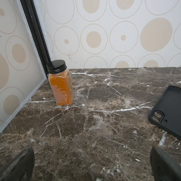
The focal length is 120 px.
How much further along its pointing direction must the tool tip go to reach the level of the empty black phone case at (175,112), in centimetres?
14.2 centimetres

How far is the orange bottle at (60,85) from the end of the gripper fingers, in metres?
0.199 metres

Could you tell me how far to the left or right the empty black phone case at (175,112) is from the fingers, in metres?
Right 0.182 metres

